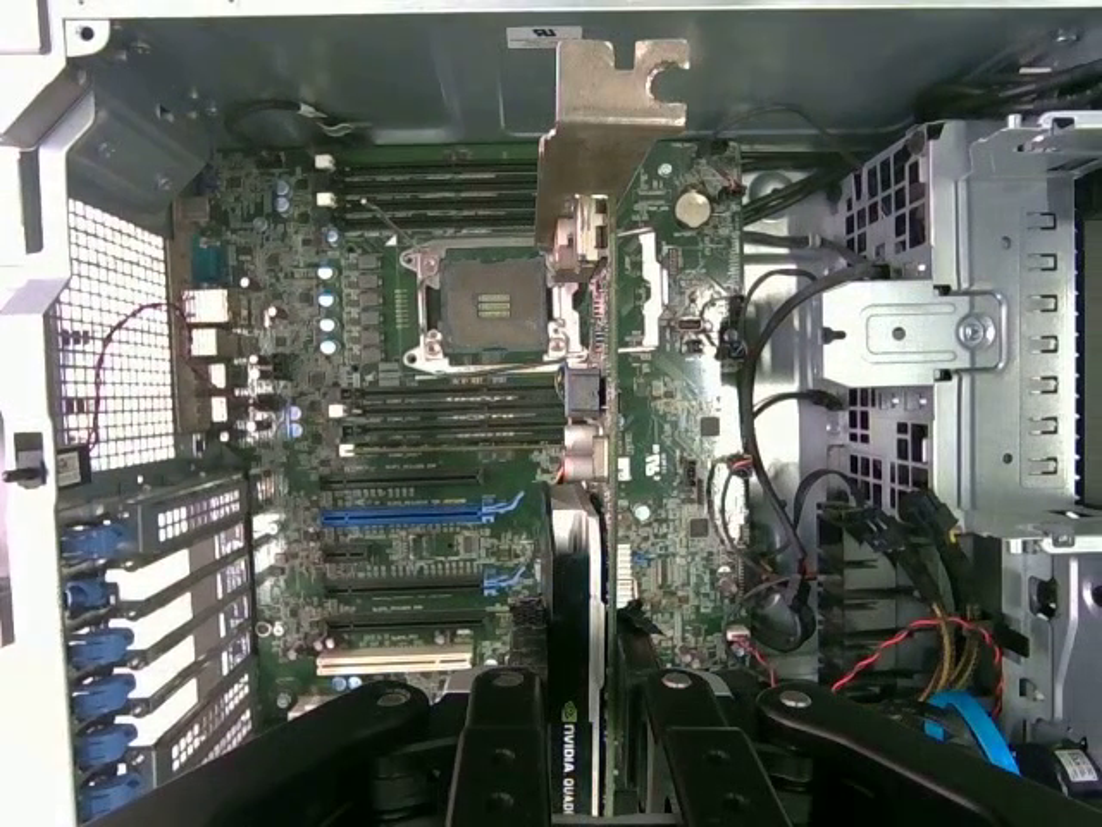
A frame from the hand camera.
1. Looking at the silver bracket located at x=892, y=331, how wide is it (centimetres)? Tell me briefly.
The physical width of the silver bracket located at x=892, y=331 comes out to 4.7 centimetres.
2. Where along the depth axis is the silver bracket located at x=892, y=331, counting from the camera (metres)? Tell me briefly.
In this image, the depth of the silver bracket located at x=892, y=331 is roughly 0.312 metres.
